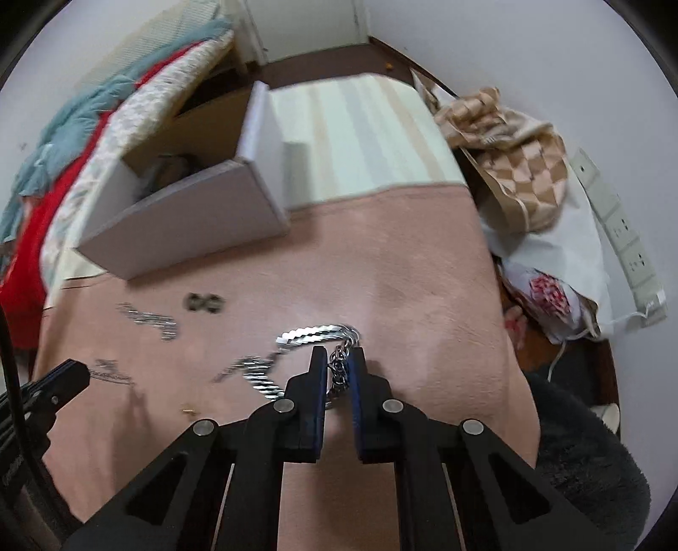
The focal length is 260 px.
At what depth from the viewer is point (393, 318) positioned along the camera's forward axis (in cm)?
14.4

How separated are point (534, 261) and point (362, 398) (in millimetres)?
551

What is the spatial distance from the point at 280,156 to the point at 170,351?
17.3 centimetres

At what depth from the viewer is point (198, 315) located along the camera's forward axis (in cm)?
16.3

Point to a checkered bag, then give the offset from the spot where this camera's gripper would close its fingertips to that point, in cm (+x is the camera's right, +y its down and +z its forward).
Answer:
(517, 169), offset (41.5, -31.0, 32.5)

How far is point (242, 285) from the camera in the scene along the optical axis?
16.7cm

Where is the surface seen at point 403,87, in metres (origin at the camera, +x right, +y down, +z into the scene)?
(0.075, -0.226, 0.225)

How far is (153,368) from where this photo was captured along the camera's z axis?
152mm

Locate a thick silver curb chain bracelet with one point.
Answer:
[311, 335]

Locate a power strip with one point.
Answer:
(623, 237)

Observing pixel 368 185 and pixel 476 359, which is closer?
pixel 476 359

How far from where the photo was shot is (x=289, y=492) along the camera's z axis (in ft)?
0.367

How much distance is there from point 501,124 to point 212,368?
689mm

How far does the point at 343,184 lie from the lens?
18.8cm

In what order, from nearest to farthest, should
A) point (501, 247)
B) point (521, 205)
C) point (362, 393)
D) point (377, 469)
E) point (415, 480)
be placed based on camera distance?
point (415, 480) → point (362, 393) → point (377, 469) → point (521, 205) → point (501, 247)

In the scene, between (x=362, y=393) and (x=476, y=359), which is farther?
(x=476, y=359)

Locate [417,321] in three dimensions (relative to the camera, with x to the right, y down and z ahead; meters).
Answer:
(0.045, 0.019, 0.141)

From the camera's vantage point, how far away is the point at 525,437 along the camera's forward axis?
0.122 m

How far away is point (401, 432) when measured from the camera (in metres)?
0.065

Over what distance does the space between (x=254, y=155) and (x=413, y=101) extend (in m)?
0.203
